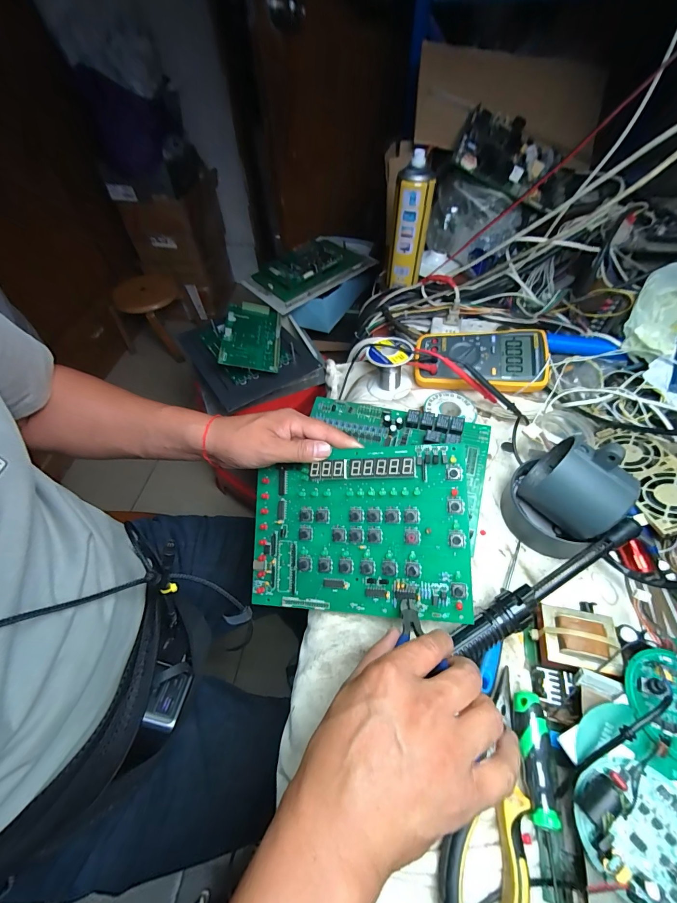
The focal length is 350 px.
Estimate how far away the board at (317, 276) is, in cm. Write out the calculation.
Endpoints: (243, 284), (376, 262)
True size ≈ 35.1 cm
Size in the image = √((376 - 243)² + (284 - 262)²) = 135 px
Depth = focal length · true size / size in the image = 350 · 35.1 / 135 = 91.0 cm
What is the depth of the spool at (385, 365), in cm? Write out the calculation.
Endpoints: (389, 338), (389, 400)
True size ≈ 9.1 cm
Size in the image = 400 - 338 = 62 px
Depth = focal length · true size / size in the image = 350 · 9.1 / 62 = 51.4 cm
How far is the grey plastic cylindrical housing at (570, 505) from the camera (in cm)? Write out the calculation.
Endpoints: (509, 530), (624, 451)
True size ≈ 14.3 cm
Size in the image = √((624 - 509)² + (530 - 451)²) = 140 px
Depth = focal length · true size / size in the image = 350 · 14.3 / 140 = 35.8 cm
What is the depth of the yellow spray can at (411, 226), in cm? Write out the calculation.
Endpoints: (420, 147), (399, 288)
True size ≈ 25.6 cm
Size in the image = √((420 - 399)² + (288 - 147)²) = 143 px
Depth = focal length · true size / size in the image = 350 · 25.6 / 143 = 62.7 cm
